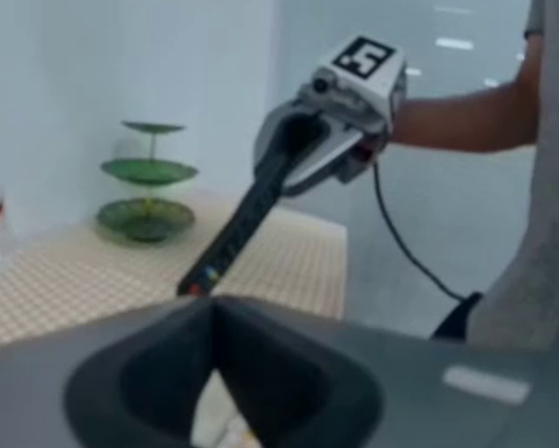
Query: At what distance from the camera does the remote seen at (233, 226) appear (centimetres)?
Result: 20.0
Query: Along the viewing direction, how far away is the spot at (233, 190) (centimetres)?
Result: 97.0
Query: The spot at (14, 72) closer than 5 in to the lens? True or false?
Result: False
